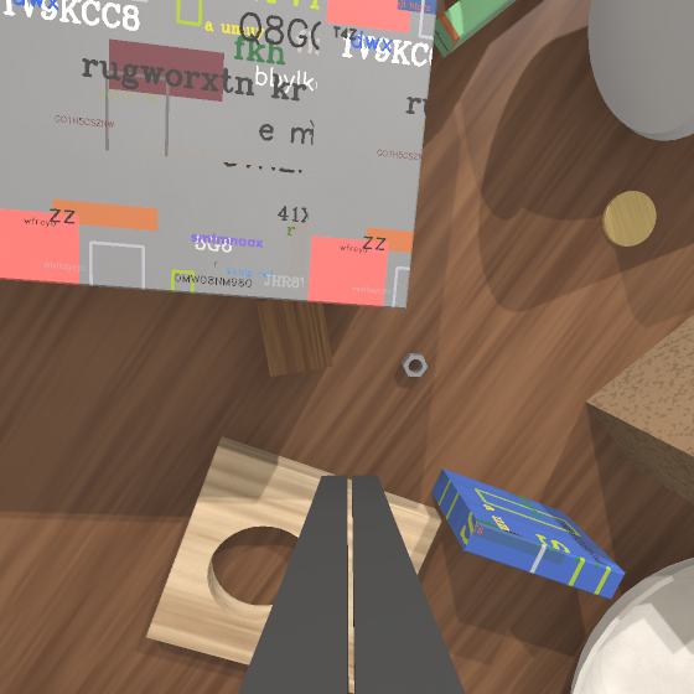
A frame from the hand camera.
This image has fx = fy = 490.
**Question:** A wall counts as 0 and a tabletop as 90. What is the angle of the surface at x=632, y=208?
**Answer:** 90°

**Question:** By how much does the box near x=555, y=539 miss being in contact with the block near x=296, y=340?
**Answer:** 7.5cm

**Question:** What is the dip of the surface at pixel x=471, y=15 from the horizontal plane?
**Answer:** 1°

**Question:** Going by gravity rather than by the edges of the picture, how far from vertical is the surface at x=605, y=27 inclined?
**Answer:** 0°

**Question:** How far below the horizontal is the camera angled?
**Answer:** 79°

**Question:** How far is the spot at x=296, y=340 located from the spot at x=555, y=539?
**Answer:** 13.3cm

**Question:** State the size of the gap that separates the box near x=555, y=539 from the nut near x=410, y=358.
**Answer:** 4.8cm

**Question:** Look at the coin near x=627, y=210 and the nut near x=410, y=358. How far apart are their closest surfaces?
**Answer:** 9.8cm

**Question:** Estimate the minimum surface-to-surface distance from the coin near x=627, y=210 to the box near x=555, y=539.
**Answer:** 12.5cm

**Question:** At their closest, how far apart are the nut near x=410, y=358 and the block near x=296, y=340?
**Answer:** 3.2cm

